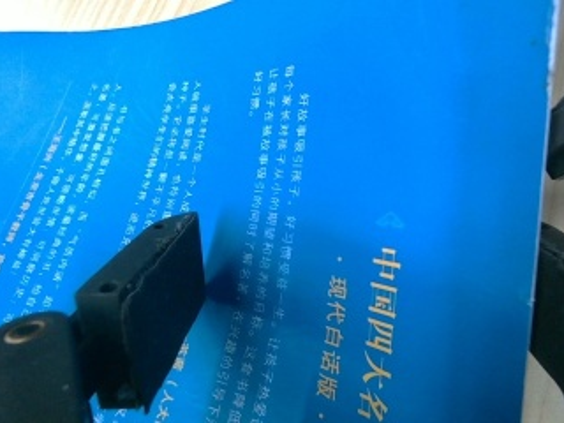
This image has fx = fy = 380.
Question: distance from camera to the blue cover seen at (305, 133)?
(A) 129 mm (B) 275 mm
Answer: (A)

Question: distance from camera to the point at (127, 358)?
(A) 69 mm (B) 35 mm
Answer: (A)

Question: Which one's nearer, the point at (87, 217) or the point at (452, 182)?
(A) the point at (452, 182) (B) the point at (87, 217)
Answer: (A)

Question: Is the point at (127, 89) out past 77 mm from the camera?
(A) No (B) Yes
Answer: (B)

